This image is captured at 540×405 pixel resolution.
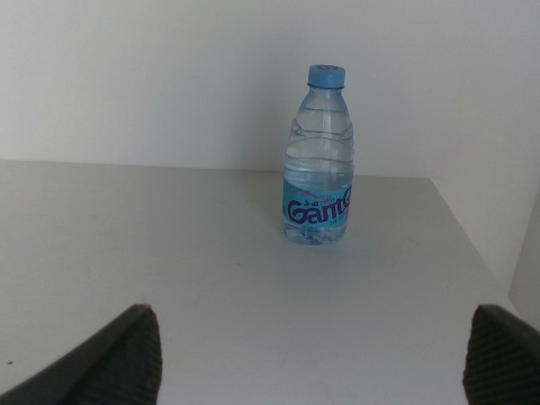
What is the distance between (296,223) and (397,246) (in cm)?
11.1

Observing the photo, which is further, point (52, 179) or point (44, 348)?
point (52, 179)

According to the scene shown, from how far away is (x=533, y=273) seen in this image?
700 mm

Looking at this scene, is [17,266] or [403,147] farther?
[403,147]

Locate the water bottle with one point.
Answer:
(318,158)

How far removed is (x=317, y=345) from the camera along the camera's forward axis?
38.0 centimetres

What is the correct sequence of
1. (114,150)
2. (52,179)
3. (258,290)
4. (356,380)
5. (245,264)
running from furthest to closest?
(114,150) > (52,179) > (245,264) > (258,290) > (356,380)

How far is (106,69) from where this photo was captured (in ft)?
1.975

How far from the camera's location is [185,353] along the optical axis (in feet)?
1.199

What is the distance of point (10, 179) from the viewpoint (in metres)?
0.595

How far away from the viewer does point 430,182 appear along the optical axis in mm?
675

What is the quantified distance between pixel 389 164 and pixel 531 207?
22.0cm

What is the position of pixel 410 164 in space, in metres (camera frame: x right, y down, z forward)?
(0.186, -0.050, 0.670)

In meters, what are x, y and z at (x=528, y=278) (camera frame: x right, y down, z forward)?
(0.367, 0.108, 0.714)

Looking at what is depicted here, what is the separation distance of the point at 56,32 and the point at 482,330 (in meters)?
0.594

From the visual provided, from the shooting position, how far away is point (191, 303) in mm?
416

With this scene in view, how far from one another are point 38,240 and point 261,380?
265 millimetres

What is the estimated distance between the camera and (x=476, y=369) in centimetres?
11.1
